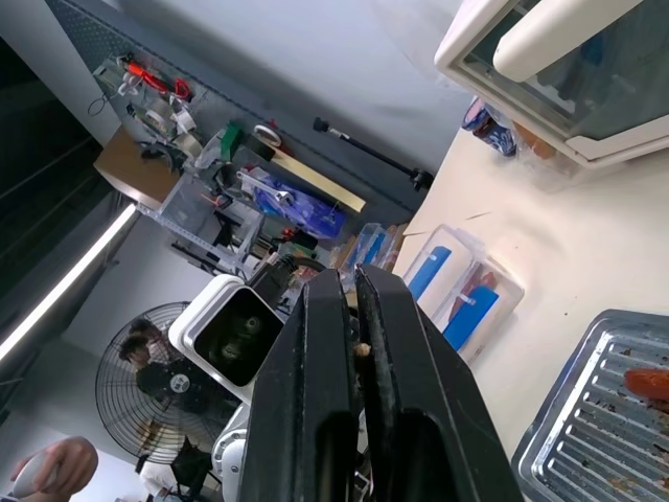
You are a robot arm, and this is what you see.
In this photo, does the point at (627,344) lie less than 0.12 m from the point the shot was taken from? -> no
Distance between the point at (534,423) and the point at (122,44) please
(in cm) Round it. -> 149 cm
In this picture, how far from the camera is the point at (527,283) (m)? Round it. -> 0.38 m
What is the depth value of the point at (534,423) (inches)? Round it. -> 11 in
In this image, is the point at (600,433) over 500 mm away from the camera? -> no
